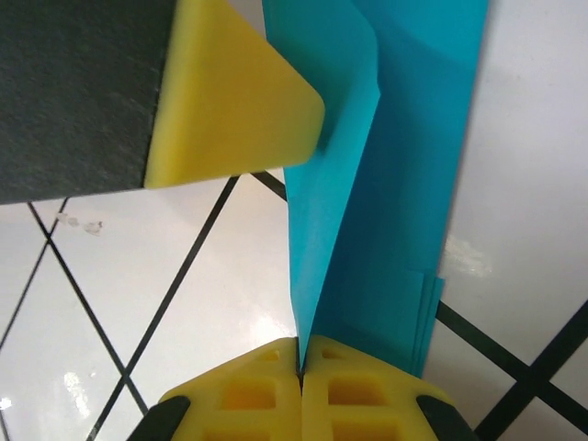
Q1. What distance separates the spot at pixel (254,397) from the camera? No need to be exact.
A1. 72 mm

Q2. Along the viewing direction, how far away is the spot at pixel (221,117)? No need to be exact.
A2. 65 mm

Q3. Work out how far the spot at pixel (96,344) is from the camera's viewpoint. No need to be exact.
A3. 161 mm

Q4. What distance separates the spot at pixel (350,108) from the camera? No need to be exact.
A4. 93 mm

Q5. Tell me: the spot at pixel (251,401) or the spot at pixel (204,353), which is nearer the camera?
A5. the spot at pixel (251,401)

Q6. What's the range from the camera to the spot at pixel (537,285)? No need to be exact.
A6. 75 mm

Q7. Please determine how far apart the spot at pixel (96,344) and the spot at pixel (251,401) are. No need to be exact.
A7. 120 mm

